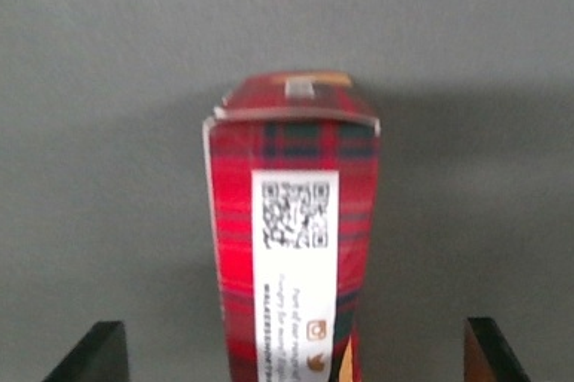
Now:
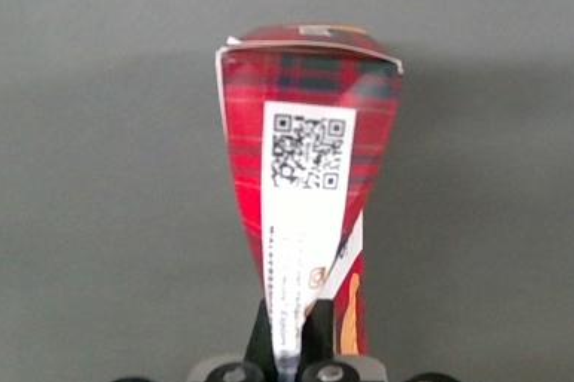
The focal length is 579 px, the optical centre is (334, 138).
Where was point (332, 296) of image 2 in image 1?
moved
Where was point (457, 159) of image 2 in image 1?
out of view
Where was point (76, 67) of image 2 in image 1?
[98, 56]
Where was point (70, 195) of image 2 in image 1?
[87, 227]
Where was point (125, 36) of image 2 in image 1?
[164, 13]
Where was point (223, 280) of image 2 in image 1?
hidden
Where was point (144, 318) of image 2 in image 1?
out of view
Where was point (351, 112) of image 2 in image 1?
moved
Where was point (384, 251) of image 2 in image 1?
[499, 298]
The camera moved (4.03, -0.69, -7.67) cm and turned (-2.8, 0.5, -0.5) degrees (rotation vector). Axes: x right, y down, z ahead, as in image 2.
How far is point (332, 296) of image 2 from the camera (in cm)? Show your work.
Same point in image 1: it moved, so can't triangulate
Estimated depth ~ 16.2 cm
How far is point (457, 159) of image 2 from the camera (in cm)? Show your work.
Same point in image 1: out of view, so can't triangulate
Estimated depth ~ 31.9 cm
